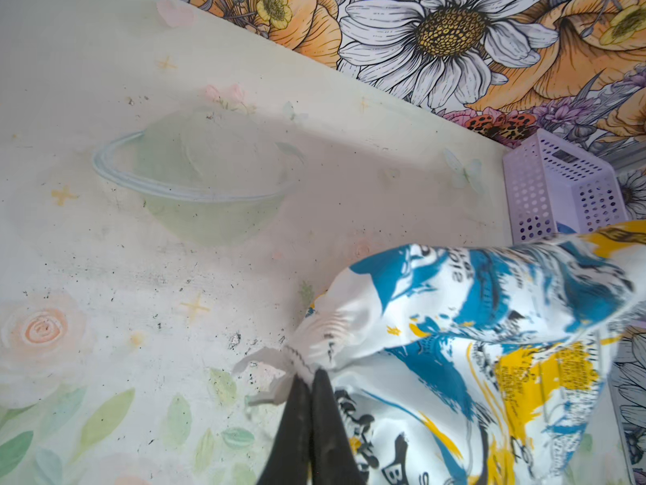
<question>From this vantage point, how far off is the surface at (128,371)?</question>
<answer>0.278 m.</answer>
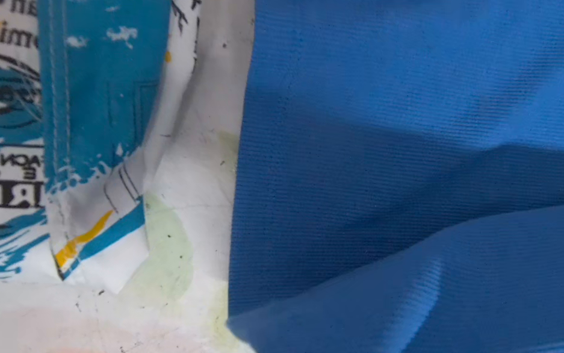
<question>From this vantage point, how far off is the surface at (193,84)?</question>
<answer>0.168 m.</answer>
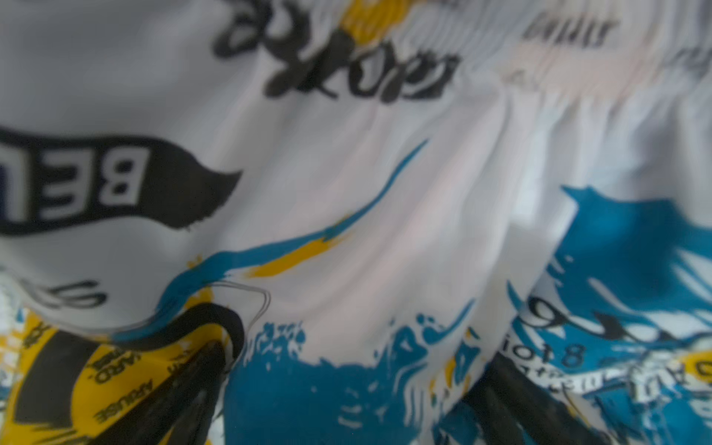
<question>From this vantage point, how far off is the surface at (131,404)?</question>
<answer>0.094 m.</answer>
